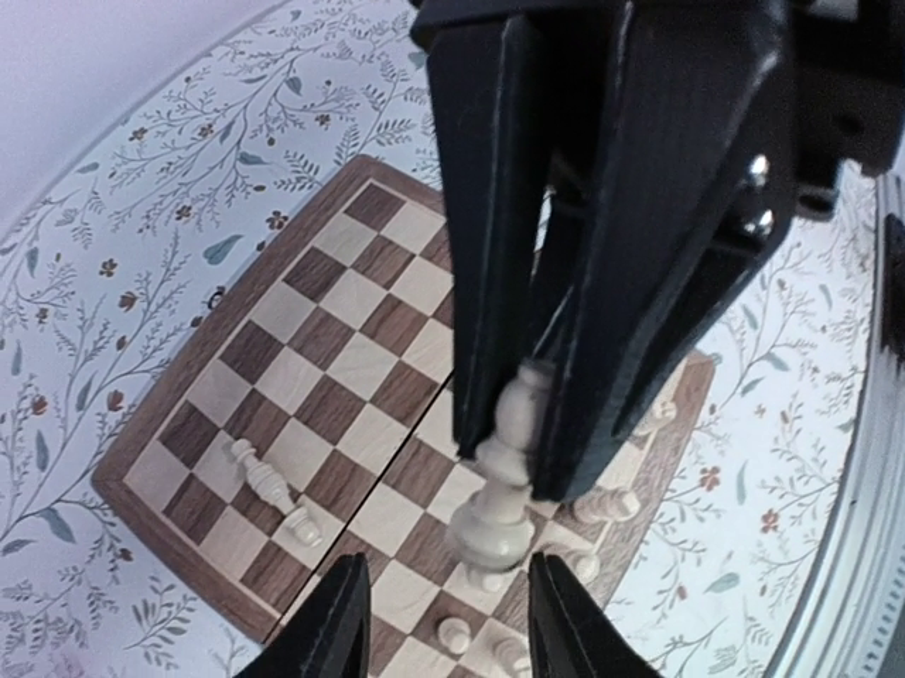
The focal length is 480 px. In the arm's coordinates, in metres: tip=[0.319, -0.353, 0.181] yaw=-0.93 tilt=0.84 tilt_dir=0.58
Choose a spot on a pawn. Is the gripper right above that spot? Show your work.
Pawn: pixel (454, 632)
Where the gripper would land: (432, 546)
Error right in the picture ≈ 0.011 m
Error up in the picture ≈ -0.046 m
Picture right, in the arm's axes = (cos(yaw), sin(yaw)) = (cos(-0.93), sin(-0.93)) = (0.598, -0.802)
Picture up, in the arm's axes = (-sin(yaw), cos(yaw)) = (0.802, 0.598)
Move = error right * picture right + error up * picture up = 0.011 * (0.598, -0.802) + (-0.046) * (0.802, 0.598) = (-0.030, -0.036) m
Target = tip + move = (0.319, -0.353) + (-0.030, -0.036) = (0.289, -0.389) m
Length of the move = sqrt((-0.030)^2 + (-0.036)^2) = 0.047 m
Lined up (within 0.02 m)? 0.047 >= 0.02, so no
